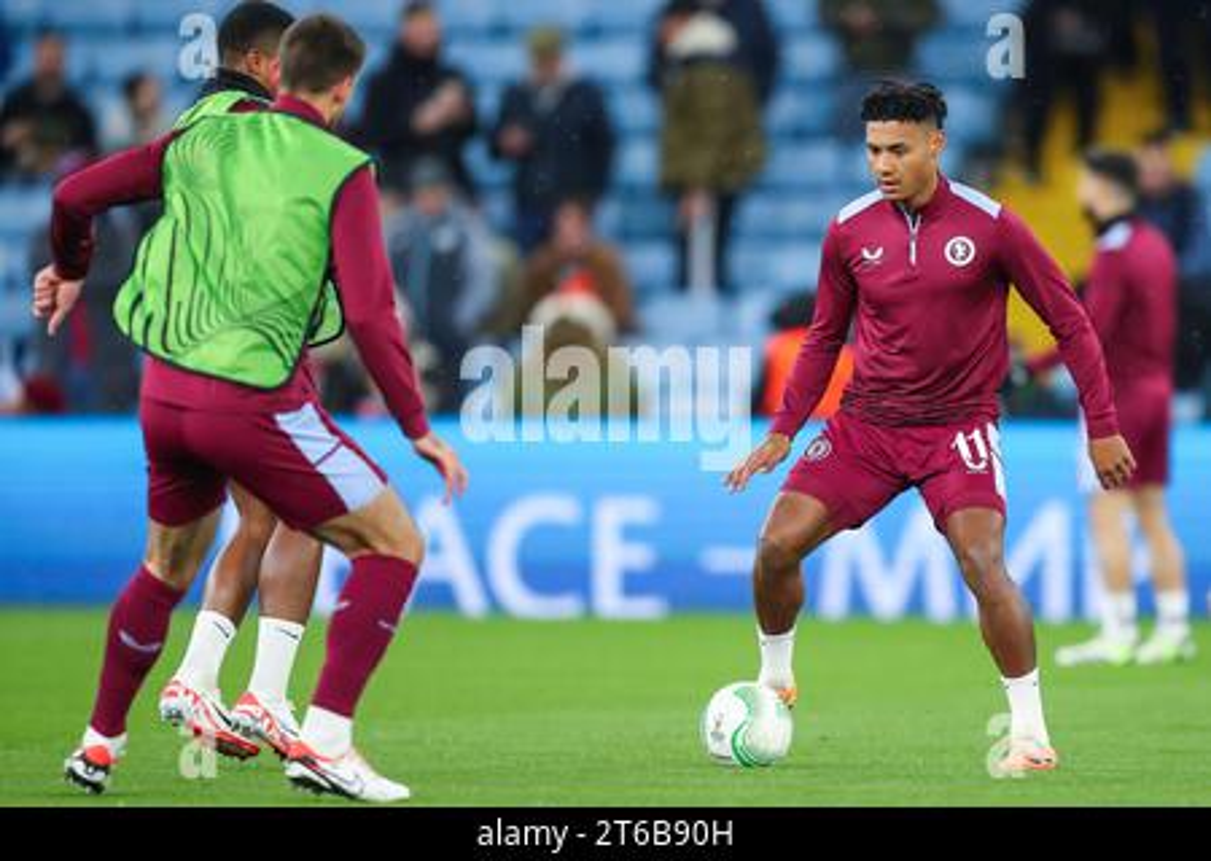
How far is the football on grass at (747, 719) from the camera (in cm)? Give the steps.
Opposite edges: (700, 723), (793, 723)
True size ≈ 29.7 cm
Apparent size = 793 − 700 = 93 px
Focal length ≈ 3000 px
Depth = focal length × true size / apparent size = 3000 × 29.7 / 93 = 958.1 cm
